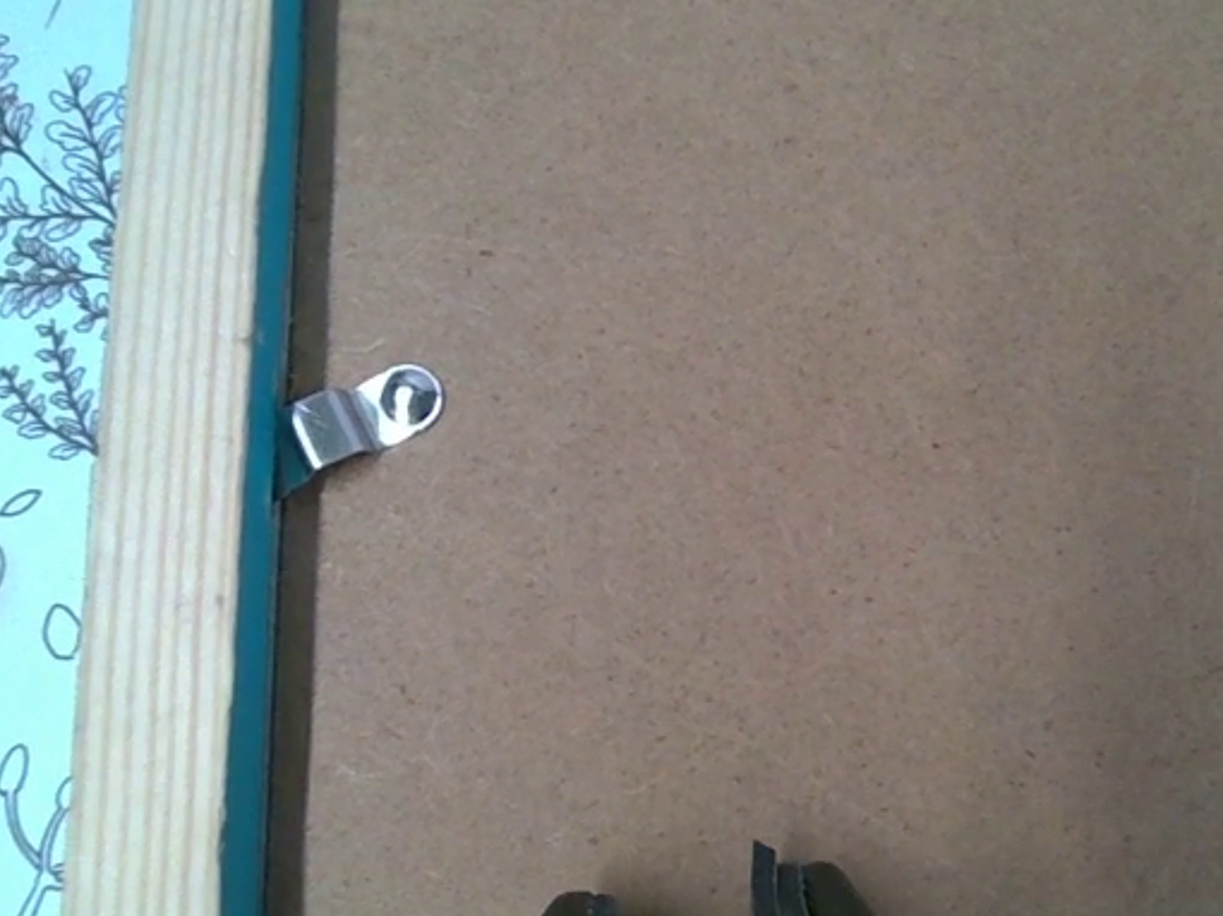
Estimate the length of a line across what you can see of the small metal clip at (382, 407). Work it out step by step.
Real size ≈ 1.6 cm
Edges: (299, 443), (440, 384)
Apparent size = √((440 - 299)² + (443 - 384)²) = 153 px
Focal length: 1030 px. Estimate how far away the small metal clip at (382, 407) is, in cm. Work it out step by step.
Depth = focal length · real size / apparent size = 1030 · 1.6 / 153 = 10.8 cm
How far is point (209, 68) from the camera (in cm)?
10.7
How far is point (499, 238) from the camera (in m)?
0.11
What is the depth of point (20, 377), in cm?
12.0
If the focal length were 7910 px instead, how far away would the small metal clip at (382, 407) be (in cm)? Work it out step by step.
Depth = focal length · real size / apparent size = 7910 · 1.6 / 153 = 82.7 cm
